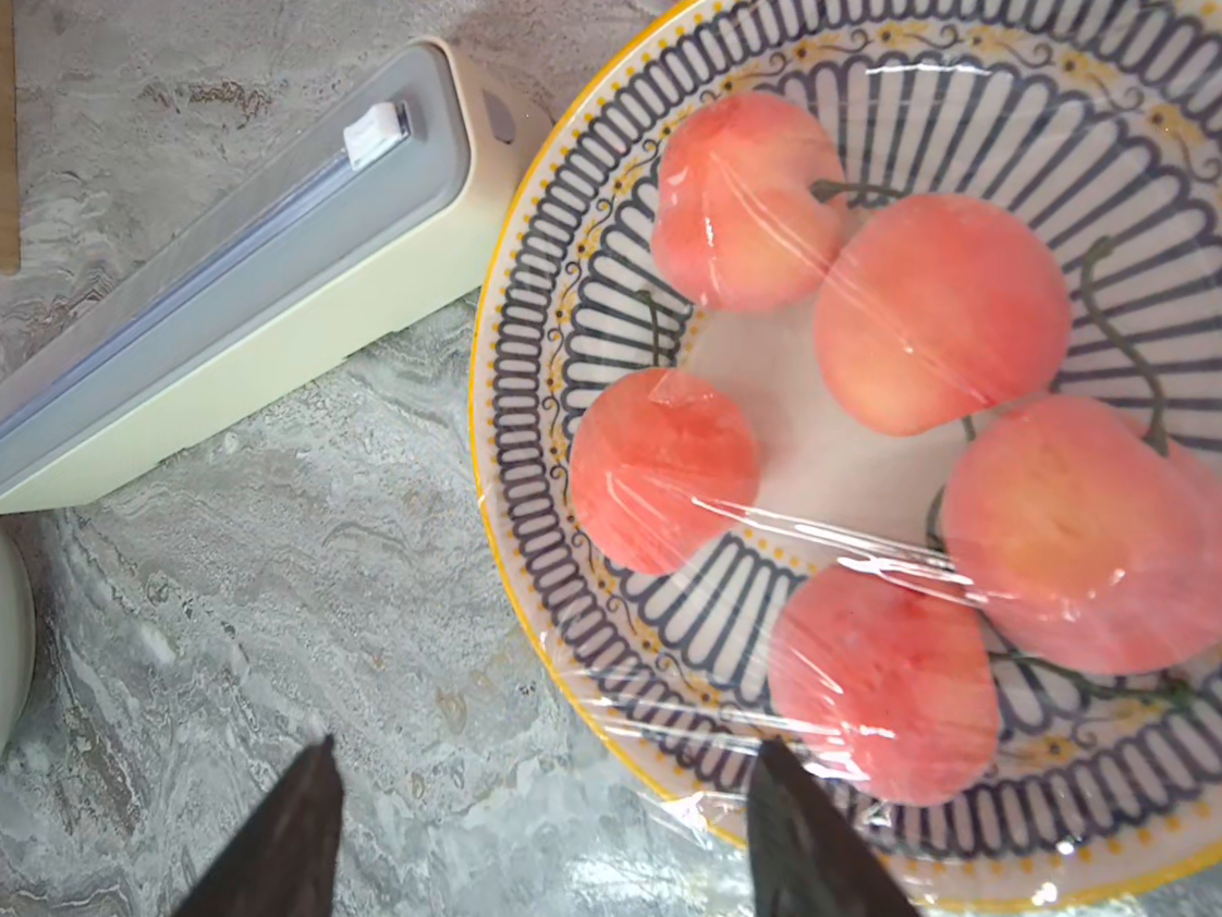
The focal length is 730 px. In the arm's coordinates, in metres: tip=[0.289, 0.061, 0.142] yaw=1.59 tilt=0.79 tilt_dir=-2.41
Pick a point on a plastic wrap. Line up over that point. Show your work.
Plastic wrap: pixel (776, 416)
Where the gripper would land: (799, 609)
Offset right in the picture ~ -0.004 m
Offset up in the picture ~ 0.051 m
Picture right, in the arm's axes = (cos(yaw), sin(yaw)) = (cos(1.59), sin(1.59)) = (-0.019, 1.000)
Picture up, in the arm's axes = (-sin(yaw), cos(yaw)) = (-1.000, -0.019)
Move = offset right * picture right + offset up * picture up = -0.004 * (-0.019, 1.000) + 0.051 * (-1.000, -0.019) = (-0.051, -0.005) m
Goal = tip + move = (0.289, 0.061) + (-0.051, -0.005) = (0.238, 0.056) m
Length of the move = sqrt((-0.051)**2 + (-0.005)**2) = 0.051 m
Lined up before the move (within 0.02 m)? 0.051 >= 0.02, so no
